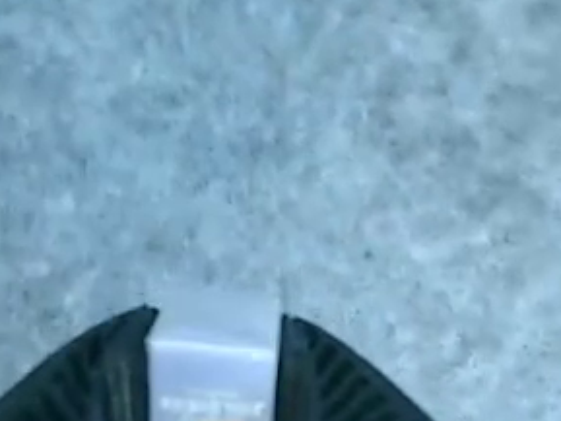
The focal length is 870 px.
Prompt: Is the spot at (373, 123) at a shallower depth than the spot at (340, 356)?
A) No
B) Yes
Response: A

Prompt: quick q: the spot at (138, 398) farther from cam than the spot at (218, 249)?
A) No
B) Yes
Response: A

Prompt: Depth of the spot at (63, 64) from the viewer?
A) 8.8 inches
B) 4.4 inches
C) 3.1 inches
D) 6.2 inches
Response: D

Prompt: How far into the scene is the spot at (274, 241), counting from the camera?
A) 6.8 inches
B) 14.2 inches
C) 9.8 inches
Response: A

